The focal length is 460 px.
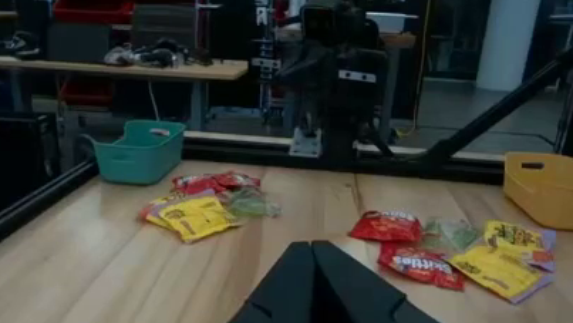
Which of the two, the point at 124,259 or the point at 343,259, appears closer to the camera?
the point at 343,259

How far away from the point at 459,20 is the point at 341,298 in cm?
530.7

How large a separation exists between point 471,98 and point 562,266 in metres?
5.11

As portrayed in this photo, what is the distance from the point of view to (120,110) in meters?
3.10

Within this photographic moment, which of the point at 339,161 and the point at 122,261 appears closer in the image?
the point at 122,261

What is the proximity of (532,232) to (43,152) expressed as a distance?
7.499 ft

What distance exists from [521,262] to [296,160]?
37.3 centimetres

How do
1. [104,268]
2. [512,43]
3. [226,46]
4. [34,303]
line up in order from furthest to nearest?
1. [512,43]
2. [226,46]
3. [104,268]
4. [34,303]

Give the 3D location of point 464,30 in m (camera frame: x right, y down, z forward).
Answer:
(1.824, -1.342, 4.892)

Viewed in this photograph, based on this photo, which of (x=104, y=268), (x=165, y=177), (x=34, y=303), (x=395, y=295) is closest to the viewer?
(x=395, y=295)

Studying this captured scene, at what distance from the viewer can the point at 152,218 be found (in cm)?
53.5

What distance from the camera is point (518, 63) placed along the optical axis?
4.91 metres

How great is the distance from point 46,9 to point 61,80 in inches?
31.21

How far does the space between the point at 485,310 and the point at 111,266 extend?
1.147ft

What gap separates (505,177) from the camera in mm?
686

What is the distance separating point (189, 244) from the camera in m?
0.49

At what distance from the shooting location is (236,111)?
3.87 meters

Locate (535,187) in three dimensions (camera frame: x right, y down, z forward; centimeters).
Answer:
(31.5, 3.3, 59.8)

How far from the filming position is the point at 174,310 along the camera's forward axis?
37.7 centimetres

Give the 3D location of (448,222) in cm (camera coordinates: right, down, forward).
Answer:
(20.3, 7.7, 58.5)

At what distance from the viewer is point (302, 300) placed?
7.4cm

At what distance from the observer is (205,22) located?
3413 mm

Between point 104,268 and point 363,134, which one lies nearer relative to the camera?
point 104,268
